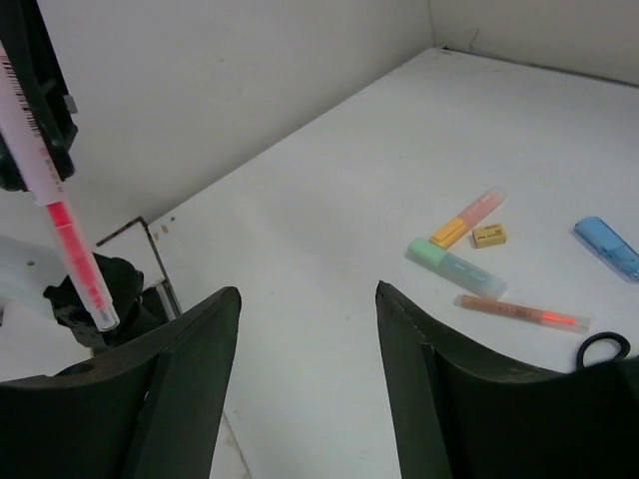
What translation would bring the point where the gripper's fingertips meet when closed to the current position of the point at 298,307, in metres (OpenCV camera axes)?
(-0.023, 0.061, 0.333)

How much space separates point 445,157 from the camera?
583 mm

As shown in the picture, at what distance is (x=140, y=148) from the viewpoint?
2.225 feet

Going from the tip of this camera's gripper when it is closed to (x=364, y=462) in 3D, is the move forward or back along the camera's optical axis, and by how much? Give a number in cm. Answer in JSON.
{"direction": "forward", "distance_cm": 19.3}

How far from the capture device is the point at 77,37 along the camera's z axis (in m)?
0.563

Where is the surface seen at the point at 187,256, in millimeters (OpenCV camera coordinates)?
(-212, 23, 622)

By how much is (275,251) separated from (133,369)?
1.616 feet

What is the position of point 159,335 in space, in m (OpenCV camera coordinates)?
(-0.039, 0.023, 0.095)

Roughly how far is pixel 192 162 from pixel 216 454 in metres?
0.519

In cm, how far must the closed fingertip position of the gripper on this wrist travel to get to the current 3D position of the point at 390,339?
4.1

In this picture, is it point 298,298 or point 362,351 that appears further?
point 298,298

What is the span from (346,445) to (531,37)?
2.338ft

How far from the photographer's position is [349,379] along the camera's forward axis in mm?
399

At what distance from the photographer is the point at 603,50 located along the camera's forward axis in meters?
0.587

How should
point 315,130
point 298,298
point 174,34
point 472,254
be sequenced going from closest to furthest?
point 472,254
point 298,298
point 174,34
point 315,130

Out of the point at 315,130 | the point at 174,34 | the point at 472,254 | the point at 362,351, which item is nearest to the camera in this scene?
the point at 362,351

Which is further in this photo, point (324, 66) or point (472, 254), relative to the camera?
point (324, 66)

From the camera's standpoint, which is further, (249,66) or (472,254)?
(249,66)

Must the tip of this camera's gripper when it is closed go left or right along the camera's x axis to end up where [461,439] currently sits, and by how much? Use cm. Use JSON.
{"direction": "right", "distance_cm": 2.7}

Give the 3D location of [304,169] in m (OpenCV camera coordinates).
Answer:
(-0.030, -0.126, 0.682)

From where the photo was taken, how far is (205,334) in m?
0.105

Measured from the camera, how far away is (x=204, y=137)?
72.6 centimetres

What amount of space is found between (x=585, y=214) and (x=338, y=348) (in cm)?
31.5

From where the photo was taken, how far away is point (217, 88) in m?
0.696

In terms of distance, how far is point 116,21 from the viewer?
1.892ft

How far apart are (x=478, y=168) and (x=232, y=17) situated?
47.1 cm

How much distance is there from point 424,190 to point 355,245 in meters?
0.128
